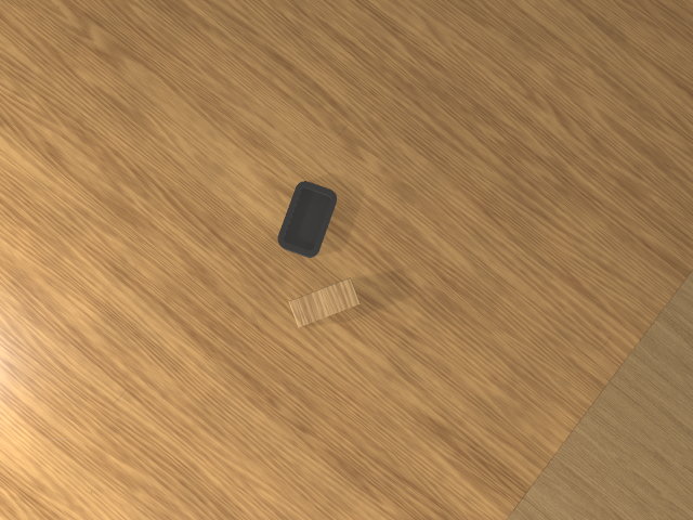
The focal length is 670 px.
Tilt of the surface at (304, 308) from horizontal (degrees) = 0
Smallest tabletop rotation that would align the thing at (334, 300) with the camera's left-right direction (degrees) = 21
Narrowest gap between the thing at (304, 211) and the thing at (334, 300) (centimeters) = 3.8
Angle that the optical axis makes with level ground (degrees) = 84
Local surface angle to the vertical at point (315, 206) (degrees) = 90
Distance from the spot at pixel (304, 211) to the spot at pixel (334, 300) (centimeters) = 10.9
